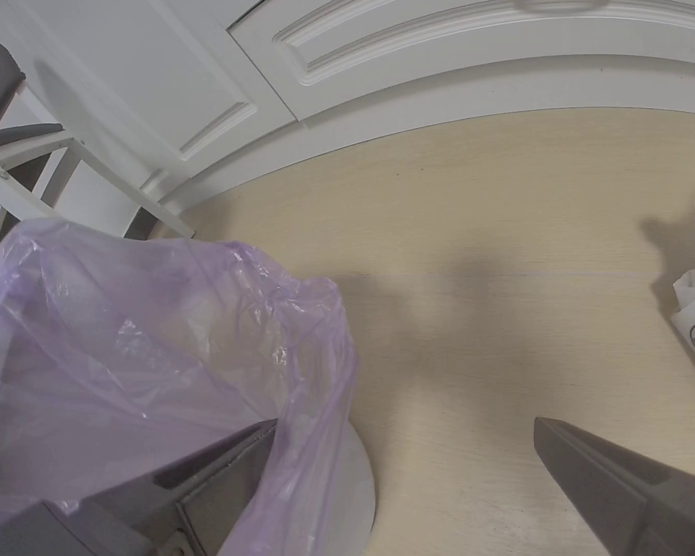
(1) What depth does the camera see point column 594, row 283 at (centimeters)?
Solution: 16.0 centimeters
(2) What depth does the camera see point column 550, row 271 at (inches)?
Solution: 7.4 inches
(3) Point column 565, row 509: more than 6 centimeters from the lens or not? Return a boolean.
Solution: true
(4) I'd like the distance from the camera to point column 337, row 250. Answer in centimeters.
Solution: 34.2 centimeters
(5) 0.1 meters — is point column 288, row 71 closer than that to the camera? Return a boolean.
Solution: false
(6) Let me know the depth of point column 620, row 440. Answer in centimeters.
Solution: 10.2 centimeters
